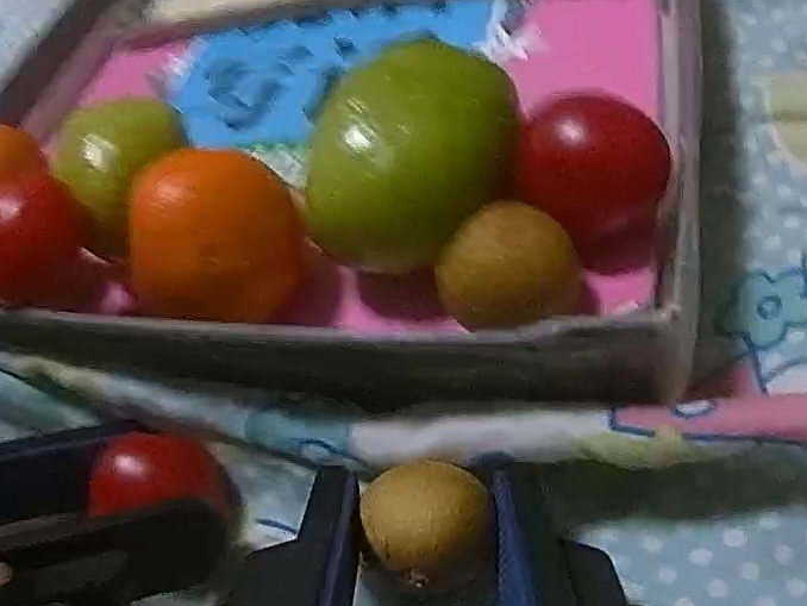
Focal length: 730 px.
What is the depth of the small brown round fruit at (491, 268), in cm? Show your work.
Actual size ≈ 2.6 cm
Edges: (436, 285), (571, 245)
Size in the image = √((571 - 436)² + (285 - 245)²) = 141 px
Distance = focal length × actual size / size in the image = 730 × 2.6 / 141 = 13.5 cm
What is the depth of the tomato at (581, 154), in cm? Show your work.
Actual size ≈ 3.1 cm
Edges: (534, 114), (654, 216)
Size in the image = √((654 - 534)² + (216 - 114)²) = 157 px
Distance = focal length × actual size / size in the image = 730 × 3.1 / 157 = 14.4 cm
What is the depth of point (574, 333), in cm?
10.8
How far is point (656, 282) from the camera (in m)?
0.14
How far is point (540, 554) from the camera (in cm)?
9.3
